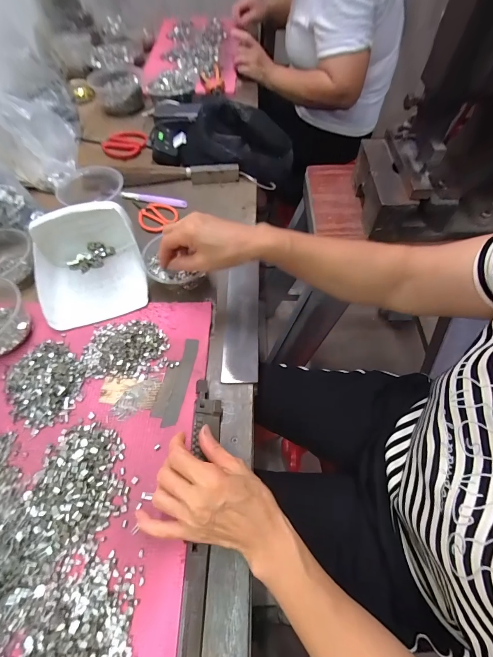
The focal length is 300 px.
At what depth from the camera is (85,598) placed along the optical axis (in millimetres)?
268

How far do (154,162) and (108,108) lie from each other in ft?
1.060

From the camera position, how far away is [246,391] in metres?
0.394

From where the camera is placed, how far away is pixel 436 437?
293mm

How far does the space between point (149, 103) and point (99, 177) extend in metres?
0.345

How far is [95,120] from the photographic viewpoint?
872mm

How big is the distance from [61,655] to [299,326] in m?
0.629

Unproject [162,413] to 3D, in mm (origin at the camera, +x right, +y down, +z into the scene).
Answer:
(-105, 107, 368)

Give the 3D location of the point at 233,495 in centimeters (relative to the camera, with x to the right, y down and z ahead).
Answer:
(-1.2, 15.2, 26.5)

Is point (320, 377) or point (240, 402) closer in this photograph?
point (240, 402)

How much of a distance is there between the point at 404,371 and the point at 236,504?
104.6 cm

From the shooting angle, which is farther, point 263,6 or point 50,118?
point 263,6

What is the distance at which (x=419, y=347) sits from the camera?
3.443 ft

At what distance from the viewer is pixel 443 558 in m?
0.235

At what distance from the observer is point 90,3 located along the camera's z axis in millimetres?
1017

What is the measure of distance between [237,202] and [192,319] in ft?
0.978

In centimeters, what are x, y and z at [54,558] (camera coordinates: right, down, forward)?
(-19.2, 23.1, 28.7)

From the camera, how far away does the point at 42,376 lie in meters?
0.373

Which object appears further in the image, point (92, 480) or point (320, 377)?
point (320, 377)

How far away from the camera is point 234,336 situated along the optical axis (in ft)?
1.457

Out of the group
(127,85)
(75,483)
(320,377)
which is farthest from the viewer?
(127,85)

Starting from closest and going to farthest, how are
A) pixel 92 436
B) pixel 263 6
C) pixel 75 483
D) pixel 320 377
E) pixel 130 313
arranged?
pixel 75 483 < pixel 92 436 < pixel 130 313 < pixel 320 377 < pixel 263 6

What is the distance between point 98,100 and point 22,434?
88.6 cm
